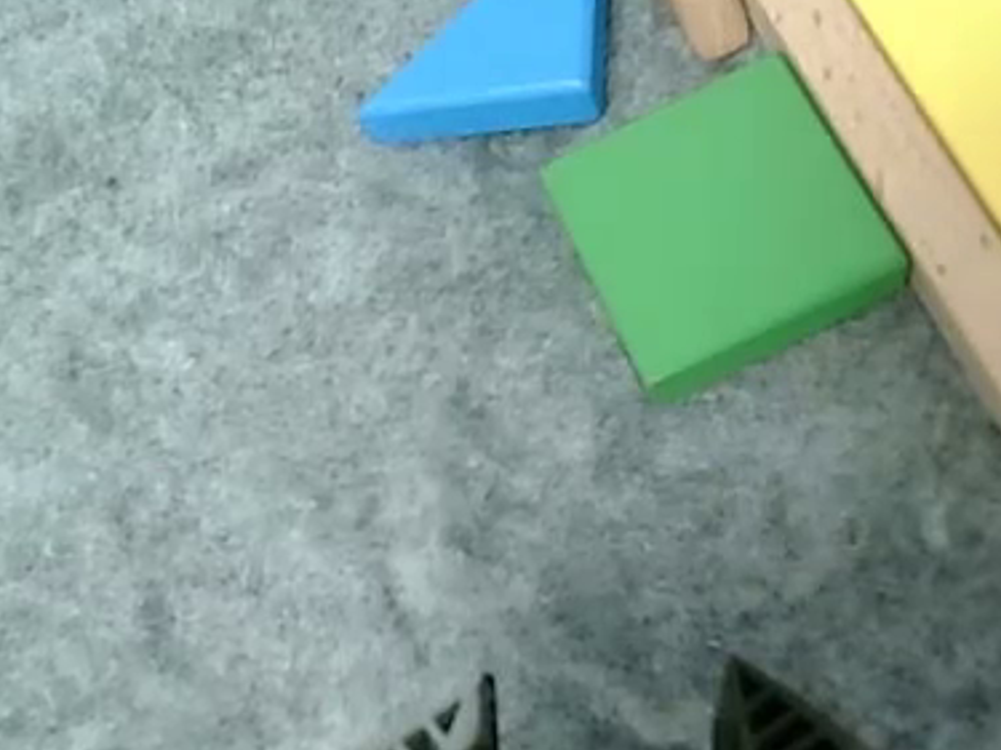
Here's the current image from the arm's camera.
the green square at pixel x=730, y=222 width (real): 0.034 meters.
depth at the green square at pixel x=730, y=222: 0.149 meters.
